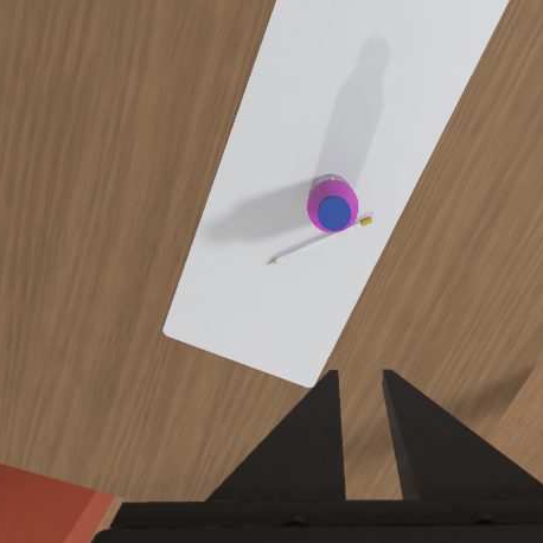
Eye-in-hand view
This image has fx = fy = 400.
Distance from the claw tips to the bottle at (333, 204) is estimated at 9.3 inches.
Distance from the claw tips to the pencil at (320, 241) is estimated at 14.3 inches.
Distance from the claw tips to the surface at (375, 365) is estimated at 17.1 inches.
